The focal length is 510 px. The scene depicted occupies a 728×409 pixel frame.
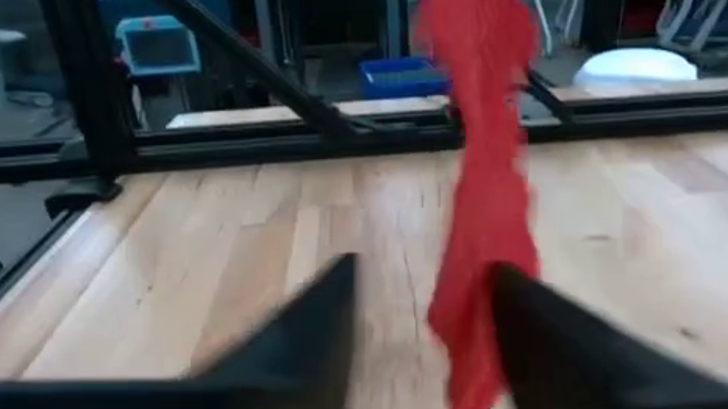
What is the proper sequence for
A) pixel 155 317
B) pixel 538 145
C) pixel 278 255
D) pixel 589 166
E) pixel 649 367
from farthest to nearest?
pixel 538 145
pixel 589 166
pixel 278 255
pixel 155 317
pixel 649 367

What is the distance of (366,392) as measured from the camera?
0.785ft

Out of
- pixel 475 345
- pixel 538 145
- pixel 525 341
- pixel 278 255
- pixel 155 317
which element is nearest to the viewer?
pixel 525 341

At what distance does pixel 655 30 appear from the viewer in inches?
133.99

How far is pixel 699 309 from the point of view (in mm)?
268

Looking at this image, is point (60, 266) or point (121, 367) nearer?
point (121, 367)

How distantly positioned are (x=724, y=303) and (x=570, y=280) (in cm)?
8.1

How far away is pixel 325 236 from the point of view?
0.36 m

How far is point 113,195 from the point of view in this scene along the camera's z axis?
441mm

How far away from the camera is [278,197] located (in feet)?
1.39

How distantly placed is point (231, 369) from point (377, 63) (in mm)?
2066

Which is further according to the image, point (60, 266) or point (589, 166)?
point (589, 166)

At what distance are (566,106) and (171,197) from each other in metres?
0.38

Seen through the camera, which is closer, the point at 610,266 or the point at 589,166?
the point at 610,266

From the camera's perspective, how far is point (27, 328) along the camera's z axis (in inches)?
11.77

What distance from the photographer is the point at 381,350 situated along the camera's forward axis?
0.26 meters

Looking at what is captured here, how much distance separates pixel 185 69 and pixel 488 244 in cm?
214.6

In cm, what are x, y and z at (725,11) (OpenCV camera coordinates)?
(215.9, -115.1, 286.4)

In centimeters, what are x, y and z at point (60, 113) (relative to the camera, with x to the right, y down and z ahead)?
(-138.2, -41.8, 231.7)

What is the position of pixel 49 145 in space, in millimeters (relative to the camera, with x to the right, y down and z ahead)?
(-318, -60, 516)

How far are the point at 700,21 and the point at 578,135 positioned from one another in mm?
3133

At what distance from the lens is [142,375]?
260mm

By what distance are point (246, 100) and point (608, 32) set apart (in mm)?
2897
